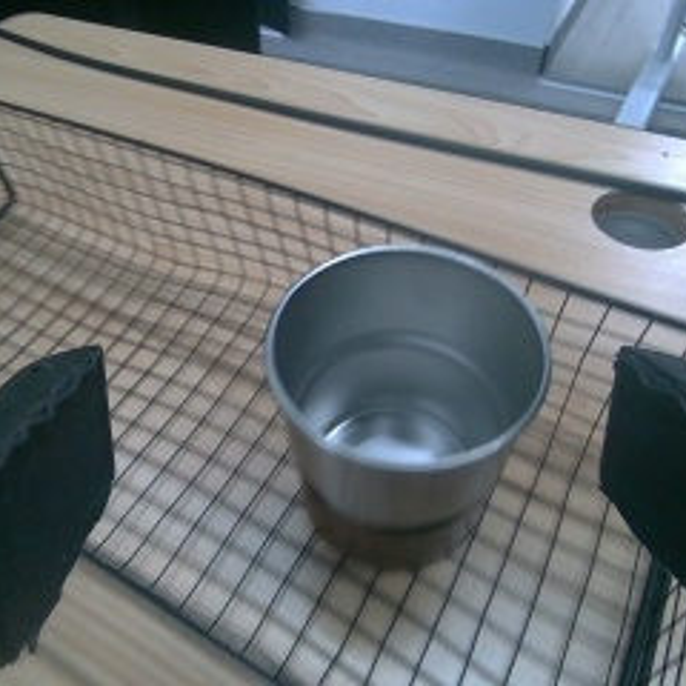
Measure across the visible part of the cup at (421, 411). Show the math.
Real span ≈ 7.5 cm
Opposite edges: (268, 325), (505, 458)
Span in pixels = √((505 − 268)² + (458 − 325)²) = 272 px
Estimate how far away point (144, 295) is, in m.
0.31
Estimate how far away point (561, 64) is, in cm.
166.6
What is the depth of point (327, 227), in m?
0.34
